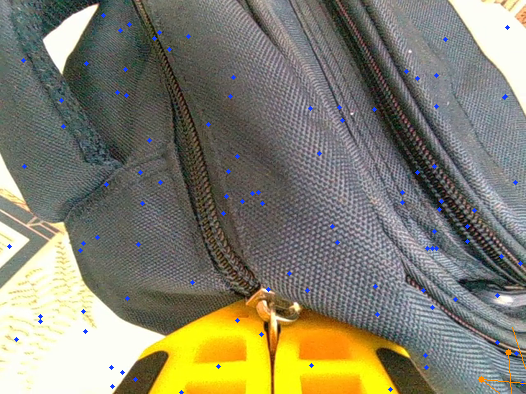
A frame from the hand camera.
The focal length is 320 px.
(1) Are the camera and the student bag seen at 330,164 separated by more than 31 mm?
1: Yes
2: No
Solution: 1
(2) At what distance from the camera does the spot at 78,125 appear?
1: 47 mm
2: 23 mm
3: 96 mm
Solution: 3
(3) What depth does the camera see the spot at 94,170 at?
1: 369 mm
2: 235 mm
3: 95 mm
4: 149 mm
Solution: 3
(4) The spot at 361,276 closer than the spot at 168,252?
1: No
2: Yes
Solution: 2
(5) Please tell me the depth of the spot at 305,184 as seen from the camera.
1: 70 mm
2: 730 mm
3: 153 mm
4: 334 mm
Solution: 1
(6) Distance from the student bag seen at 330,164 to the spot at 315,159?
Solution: 3 mm
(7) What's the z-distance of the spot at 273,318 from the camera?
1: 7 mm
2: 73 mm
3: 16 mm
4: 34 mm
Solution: 2
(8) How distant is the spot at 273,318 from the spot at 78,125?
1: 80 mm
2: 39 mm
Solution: 1
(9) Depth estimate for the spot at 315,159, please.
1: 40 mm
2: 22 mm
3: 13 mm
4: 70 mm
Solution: 4
